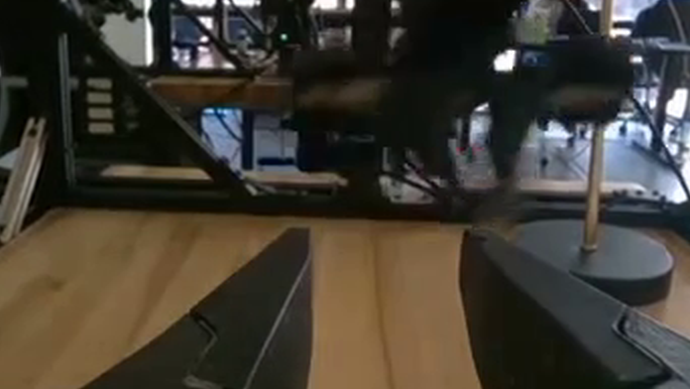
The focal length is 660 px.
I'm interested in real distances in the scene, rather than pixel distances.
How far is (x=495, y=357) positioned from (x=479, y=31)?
10.79 inches

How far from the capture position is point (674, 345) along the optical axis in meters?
0.068

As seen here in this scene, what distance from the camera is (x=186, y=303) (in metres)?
0.556

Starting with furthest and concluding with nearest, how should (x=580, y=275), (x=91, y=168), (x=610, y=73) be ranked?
(x=91, y=168) > (x=580, y=275) > (x=610, y=73)

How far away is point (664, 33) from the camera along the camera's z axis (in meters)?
4.697

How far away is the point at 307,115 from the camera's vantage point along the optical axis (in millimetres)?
349

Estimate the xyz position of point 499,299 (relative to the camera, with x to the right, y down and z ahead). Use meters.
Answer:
(0.021, 0.014, 0.089)

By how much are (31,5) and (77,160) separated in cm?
19.2

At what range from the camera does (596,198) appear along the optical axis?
0.638m

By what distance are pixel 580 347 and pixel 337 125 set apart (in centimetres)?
29.5

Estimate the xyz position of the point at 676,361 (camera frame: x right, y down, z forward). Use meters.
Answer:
(0.032, 0.016, 0.065)

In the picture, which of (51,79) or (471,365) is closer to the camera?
(471,365)

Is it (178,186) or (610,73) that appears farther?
(178,186)

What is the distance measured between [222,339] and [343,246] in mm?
626

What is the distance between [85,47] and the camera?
0.739 m

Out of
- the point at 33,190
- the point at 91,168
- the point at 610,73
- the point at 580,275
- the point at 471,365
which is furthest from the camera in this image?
the point at 91,168

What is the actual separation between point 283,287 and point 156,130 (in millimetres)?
720

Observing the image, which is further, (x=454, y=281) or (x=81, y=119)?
(x=81, y=119)

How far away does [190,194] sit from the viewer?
79.0 cm

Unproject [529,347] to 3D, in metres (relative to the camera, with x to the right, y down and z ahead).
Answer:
(0.022, 0.018, 0.080)

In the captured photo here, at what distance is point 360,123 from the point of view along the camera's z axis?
1.152 feet

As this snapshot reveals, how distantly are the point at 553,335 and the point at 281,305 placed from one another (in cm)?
3.1

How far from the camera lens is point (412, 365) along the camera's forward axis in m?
0.477
